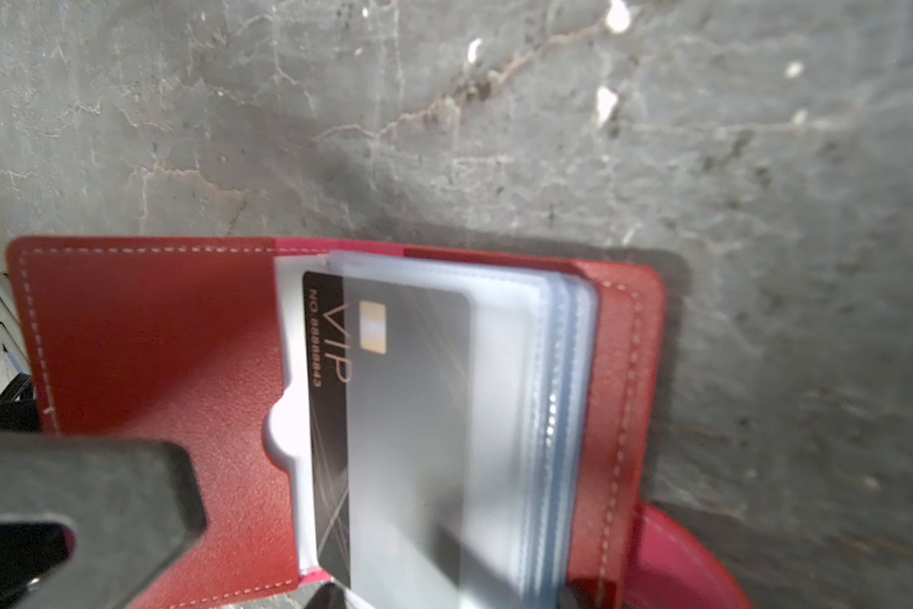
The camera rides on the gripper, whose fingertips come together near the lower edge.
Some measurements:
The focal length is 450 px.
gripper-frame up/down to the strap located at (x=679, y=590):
1.5 cm up
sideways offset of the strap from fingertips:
4.2 cm to the right
